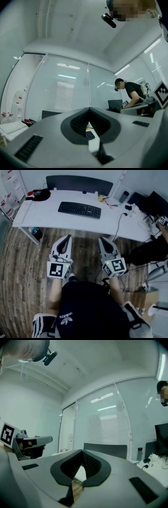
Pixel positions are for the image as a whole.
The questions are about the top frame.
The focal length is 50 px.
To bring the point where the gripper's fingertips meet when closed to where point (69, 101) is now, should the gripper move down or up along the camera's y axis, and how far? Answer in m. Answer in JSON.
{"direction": "down", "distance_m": 0.276}

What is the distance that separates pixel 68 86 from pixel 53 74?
44.0cm

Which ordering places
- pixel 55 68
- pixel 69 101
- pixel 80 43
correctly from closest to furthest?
pixel 69 101 → pixel 55 68 → pixel 80 43

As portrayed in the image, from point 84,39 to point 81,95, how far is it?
2.39 meters

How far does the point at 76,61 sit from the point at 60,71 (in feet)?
1.89

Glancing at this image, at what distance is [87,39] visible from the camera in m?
1.80

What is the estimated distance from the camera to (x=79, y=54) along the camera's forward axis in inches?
60.85

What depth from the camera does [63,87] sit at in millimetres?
958

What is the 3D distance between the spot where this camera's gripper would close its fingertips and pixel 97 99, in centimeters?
105.0

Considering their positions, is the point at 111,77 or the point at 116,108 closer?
the point at 116,108

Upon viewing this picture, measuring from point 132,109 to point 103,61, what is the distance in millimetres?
2197

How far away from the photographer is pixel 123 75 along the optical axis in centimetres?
143.1

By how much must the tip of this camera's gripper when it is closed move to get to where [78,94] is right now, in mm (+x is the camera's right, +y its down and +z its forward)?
(-122, 164, 891)

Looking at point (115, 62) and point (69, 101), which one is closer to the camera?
point (69, 101)

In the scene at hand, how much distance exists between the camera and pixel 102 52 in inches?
91.80

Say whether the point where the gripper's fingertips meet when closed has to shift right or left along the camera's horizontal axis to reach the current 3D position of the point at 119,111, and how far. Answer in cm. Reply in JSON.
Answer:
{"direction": "right", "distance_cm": 76.5}

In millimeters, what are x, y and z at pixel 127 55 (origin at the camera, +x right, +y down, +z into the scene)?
(1501, -1018, 1241)

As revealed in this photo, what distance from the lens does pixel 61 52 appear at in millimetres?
1305

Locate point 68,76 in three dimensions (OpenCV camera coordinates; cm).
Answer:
(-35.9, -15.8, 109.5)

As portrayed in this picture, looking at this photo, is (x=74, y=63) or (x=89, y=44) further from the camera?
(x=89, y=44)

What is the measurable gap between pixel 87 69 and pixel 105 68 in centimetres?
73.3

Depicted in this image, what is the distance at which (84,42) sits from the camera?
1917 mm

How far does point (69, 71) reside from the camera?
46.30 inches

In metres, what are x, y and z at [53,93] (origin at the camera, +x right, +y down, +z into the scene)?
(-0.571, 0.166, 0.849)

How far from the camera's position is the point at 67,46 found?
5.063 feet

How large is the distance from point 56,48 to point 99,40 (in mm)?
1887

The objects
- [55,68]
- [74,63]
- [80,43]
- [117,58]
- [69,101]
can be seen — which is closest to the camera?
[69,101]
